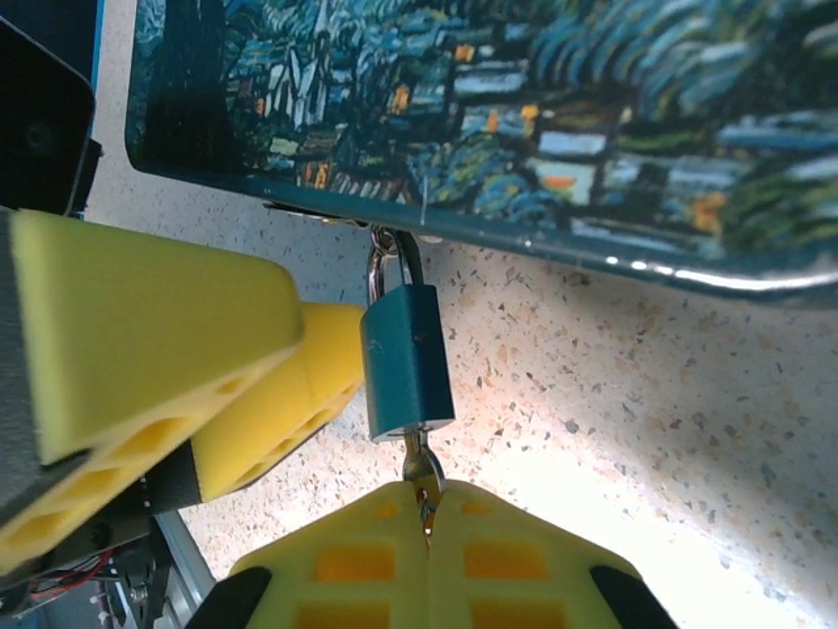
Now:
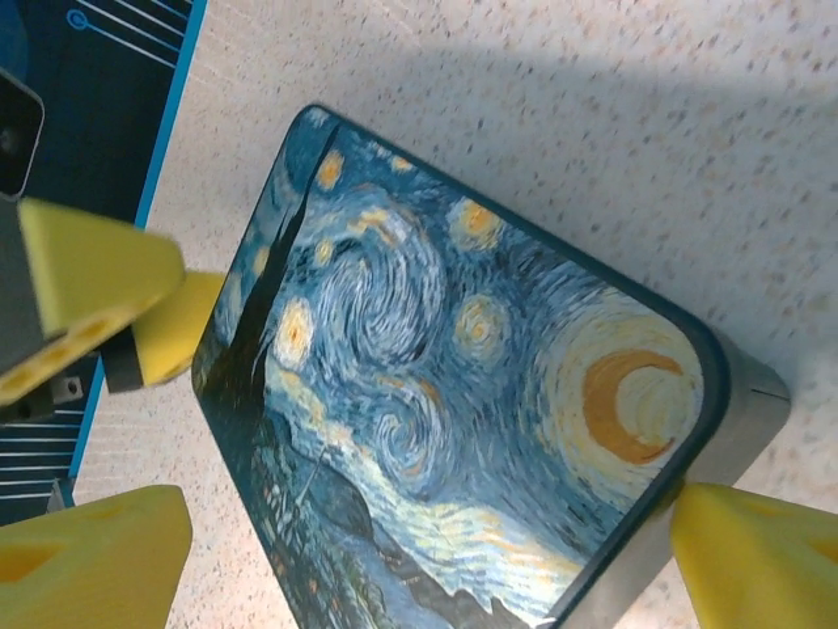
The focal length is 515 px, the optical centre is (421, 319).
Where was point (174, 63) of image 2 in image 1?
out of view
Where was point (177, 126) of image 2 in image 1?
out of view
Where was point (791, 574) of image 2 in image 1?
on the gripper
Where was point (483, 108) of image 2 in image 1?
out of view
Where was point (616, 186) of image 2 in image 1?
out of view
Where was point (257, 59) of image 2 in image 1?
out of view
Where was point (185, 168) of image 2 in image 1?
out of view
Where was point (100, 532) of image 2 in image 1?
on the gripper
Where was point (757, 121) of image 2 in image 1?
out of view
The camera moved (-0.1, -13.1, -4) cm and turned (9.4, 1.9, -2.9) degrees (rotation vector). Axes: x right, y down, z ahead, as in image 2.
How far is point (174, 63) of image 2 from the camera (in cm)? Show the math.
Match in image 1: out of view, so can't triangulate
Estimated depth ≈ 58.9 cm
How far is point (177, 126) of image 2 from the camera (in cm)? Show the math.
Match in image 1: out of view, so can't triangulate
Estimated depth ≈ 52.2 cm
